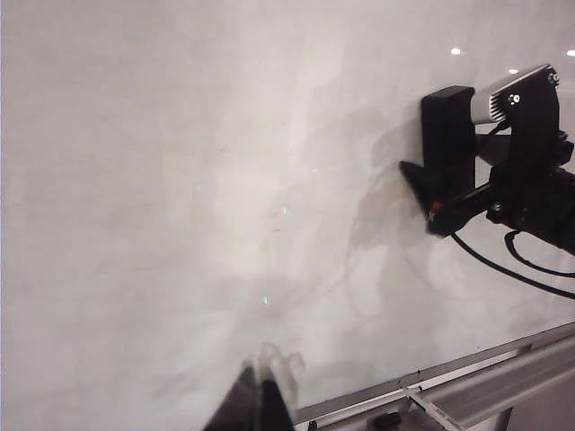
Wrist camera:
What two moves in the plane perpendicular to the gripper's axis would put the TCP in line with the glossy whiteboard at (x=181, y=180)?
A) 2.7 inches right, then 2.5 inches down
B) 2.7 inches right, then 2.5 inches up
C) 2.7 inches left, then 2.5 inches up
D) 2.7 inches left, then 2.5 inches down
C)
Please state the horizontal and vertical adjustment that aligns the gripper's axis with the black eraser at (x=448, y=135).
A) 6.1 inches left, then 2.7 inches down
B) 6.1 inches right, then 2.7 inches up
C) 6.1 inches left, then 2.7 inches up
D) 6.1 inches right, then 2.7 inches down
B)
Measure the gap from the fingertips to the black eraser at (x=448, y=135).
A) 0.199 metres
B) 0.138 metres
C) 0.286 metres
C)
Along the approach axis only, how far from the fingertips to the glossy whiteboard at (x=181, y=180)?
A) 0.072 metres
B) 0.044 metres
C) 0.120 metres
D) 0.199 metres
C)
